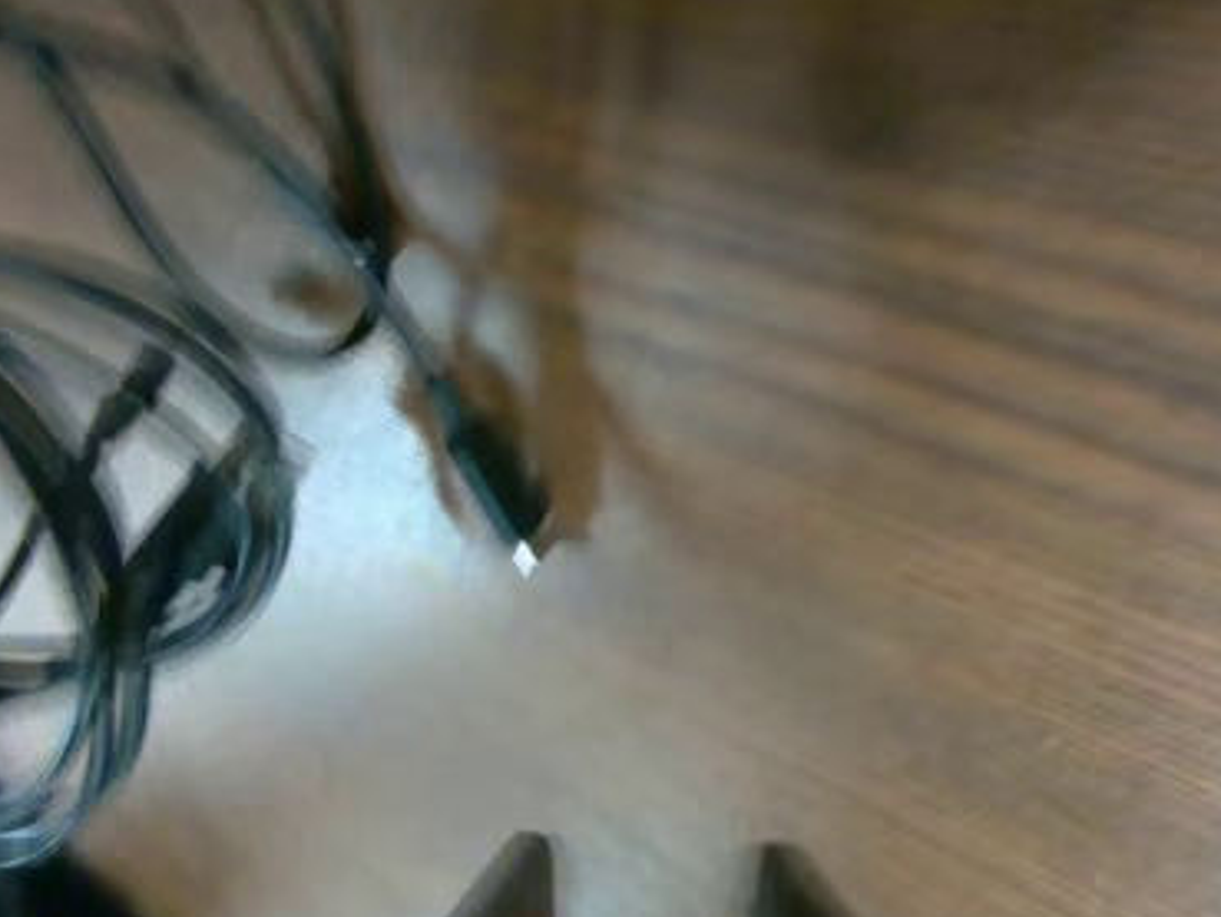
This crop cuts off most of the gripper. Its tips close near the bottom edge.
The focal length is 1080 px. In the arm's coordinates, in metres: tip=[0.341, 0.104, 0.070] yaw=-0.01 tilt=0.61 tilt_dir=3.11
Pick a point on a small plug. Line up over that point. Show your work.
Small plug: at (507, 488)
Spot straight below the gripper: (985, 551)
Error right in the image ≈ -0.096 m
Error up in the image ≈ -0.014 m (measured in the arm's xy plane; from this camera angle, the point appears above the landing spot)
Image right, in the arm's axes = (cos(yaw), sin(yaw)) = (cos(-0.01), sin(-0.01)) = (1.000, -0.010)
Image up, in the arm's axes = (-sin(yaw), cos(yaw)) = (0.010, 1.000)
Move = error right · image right + error up · image up = -0.096 · (1.000, -0.010) + (-0.014) · (0.010, 1.000) = (-0.096, -0.013) m
Goal = tip + move = (0.341, 0.104) + (-0.096, -0.013) = (0.245, 0.091) m
Length of the move = √((-0.096)² + (-0.013)²) = 0.097 m
Lined up to begin with (within 0.02 m)? 0.097 ≥ 0.02, so no
